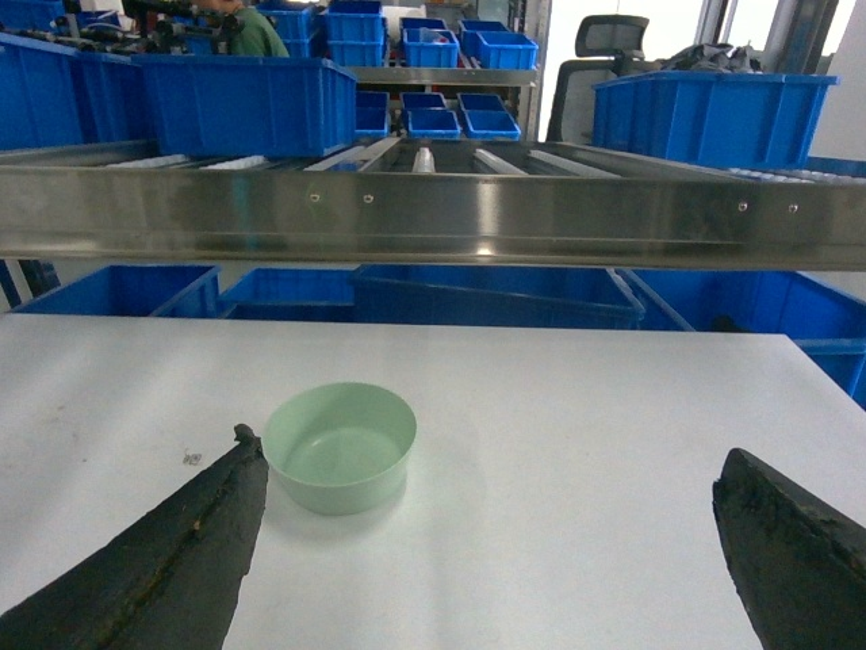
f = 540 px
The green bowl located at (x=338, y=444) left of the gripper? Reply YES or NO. YES
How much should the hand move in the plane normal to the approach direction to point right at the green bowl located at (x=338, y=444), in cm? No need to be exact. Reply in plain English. The in-plane displacement from the gripper axis to the green bowl located at (x=338, y=444) amounts to 10 centimeters left and 24 centimeters down.
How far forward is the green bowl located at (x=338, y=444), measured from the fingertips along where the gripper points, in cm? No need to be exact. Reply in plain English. Depth-wise, along the approach, the green bowl located at (x=338, y=444) lies in front of the fingers by 28 centimeters.
